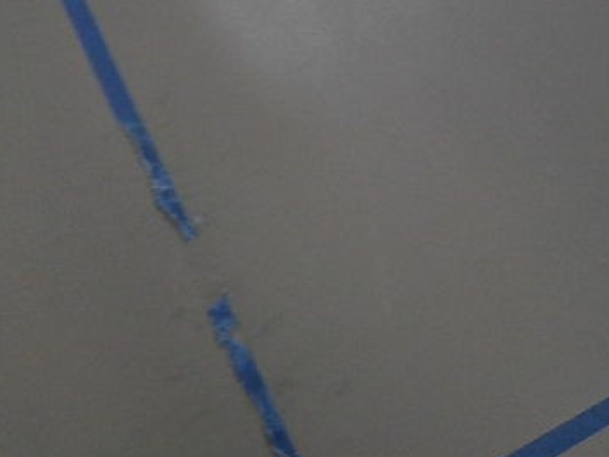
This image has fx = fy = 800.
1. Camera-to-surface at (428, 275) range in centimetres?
35
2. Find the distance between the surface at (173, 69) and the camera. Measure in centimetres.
37
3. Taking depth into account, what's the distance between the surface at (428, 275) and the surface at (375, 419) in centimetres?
7
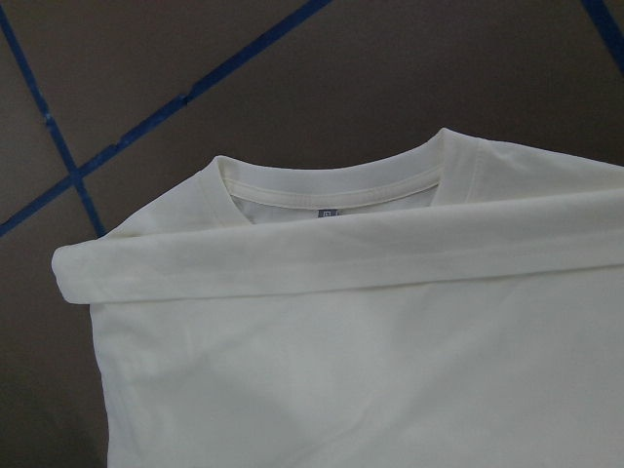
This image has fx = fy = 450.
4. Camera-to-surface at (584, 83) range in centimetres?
27
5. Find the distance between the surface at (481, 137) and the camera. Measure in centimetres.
29
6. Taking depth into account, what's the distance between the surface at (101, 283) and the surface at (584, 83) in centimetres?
37
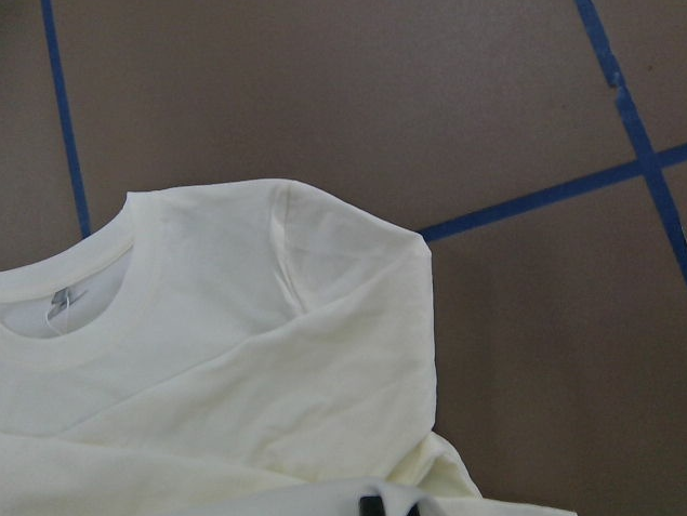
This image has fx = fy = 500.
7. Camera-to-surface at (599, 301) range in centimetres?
30
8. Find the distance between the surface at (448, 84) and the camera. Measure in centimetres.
34
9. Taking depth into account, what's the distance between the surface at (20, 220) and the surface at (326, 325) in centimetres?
28
